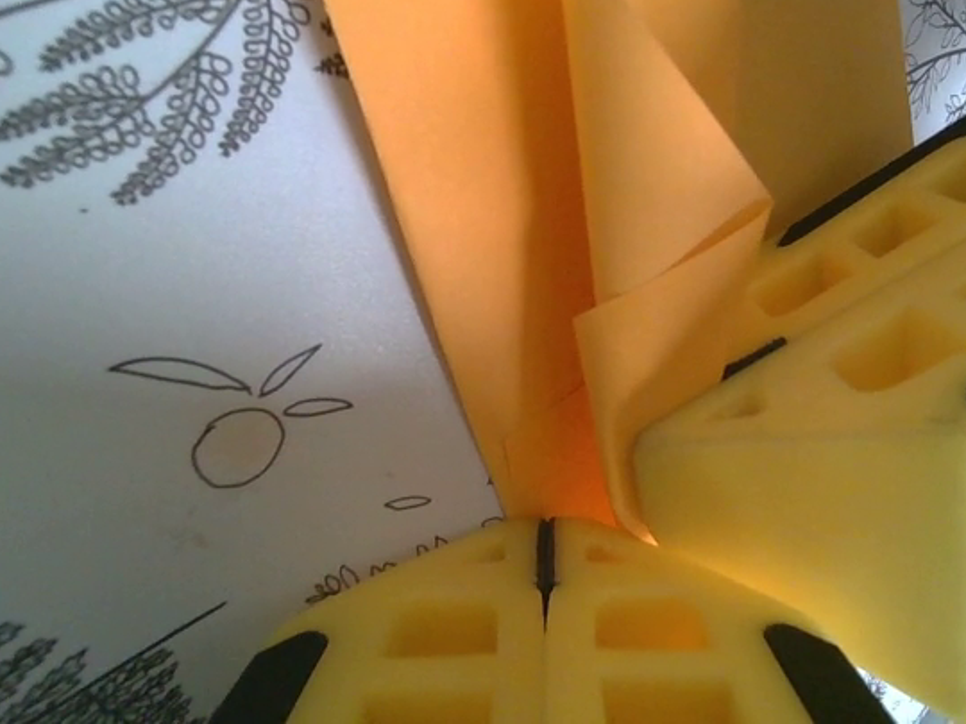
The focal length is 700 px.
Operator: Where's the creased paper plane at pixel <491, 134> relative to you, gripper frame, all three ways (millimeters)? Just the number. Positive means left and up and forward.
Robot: 6, 55, 4
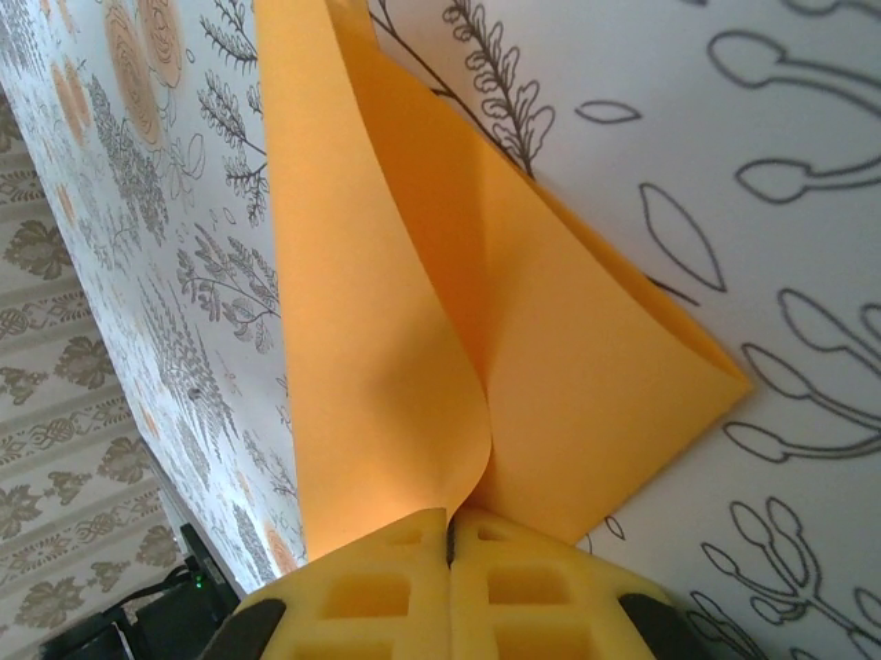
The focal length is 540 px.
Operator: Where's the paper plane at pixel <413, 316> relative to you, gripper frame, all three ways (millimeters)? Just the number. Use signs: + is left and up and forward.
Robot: 6, 41, 2
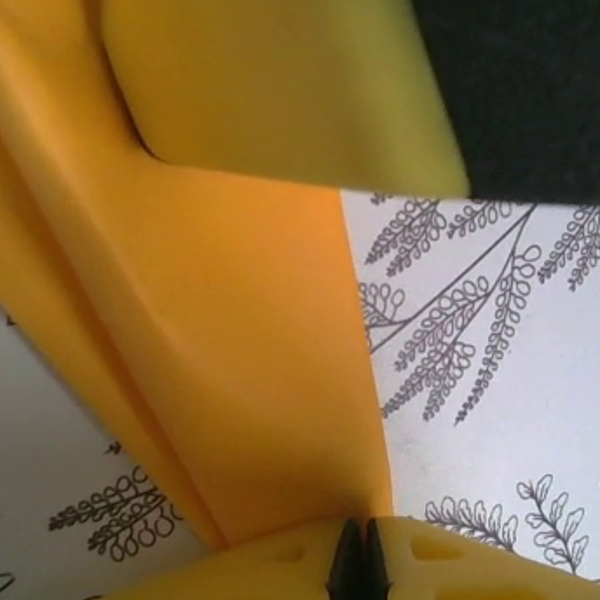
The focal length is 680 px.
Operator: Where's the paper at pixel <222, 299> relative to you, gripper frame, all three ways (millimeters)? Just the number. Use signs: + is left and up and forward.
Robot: 16, 37, 1
